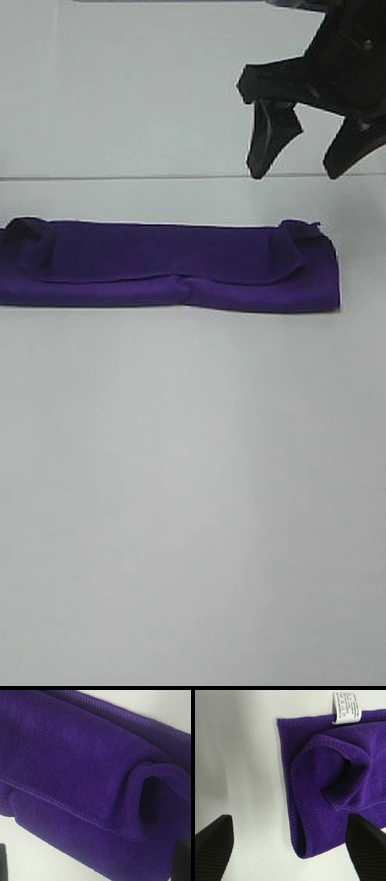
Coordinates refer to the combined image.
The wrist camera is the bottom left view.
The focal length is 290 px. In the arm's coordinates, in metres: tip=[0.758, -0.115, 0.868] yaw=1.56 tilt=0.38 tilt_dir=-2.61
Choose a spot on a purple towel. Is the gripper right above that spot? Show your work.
Purple towel: at (46, 756)
Where the gripper would land: (114, 818)
Gap right in the picture ≈ -0.061 m
Gap up in the picture ≈ 0.052 m
Picture right, in the arm's axes = (cos(yaw), sin(yaw)) = (cos(1.56), sin(1.56)) = (0.011, 1.000)
Picture up, in the arm's axes = (-sin(yaw), cos(yaw)) = (-1.000, 0.011)
Move = gap right × picture right + gap up × picture up = -0.061 × (0.011, 1.000) + 0.052 × (-1.000, 0.011) = (-0.053, -0.060) m
New position = tip + move = (0.758, -0.115) + (-0.053, -0.060) = (0.705, -0.175) m
Distance to move = √((-0.053)² + (-0.060)²) = 0.080 m
Lined up (within 0.02 m)? 0.080 ≥ 0.02, so no
